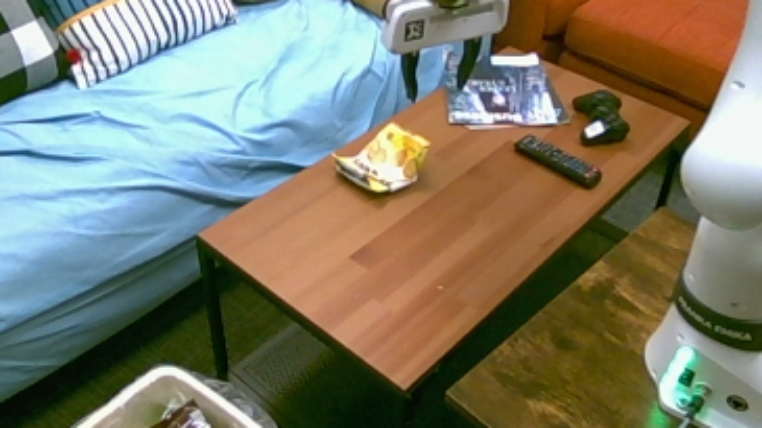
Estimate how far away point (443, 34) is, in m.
1.21
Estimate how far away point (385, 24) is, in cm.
118.4
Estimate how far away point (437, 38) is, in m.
1.21
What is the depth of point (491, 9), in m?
1.23
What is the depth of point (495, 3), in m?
1.22
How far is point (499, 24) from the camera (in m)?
1.25
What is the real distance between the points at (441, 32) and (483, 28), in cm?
7.5
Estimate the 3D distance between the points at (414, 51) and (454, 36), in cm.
6.4
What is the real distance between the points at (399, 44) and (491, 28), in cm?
15.9
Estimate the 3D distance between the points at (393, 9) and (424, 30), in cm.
6.0
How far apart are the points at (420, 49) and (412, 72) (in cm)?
4.2
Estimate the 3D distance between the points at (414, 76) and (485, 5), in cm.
14.8
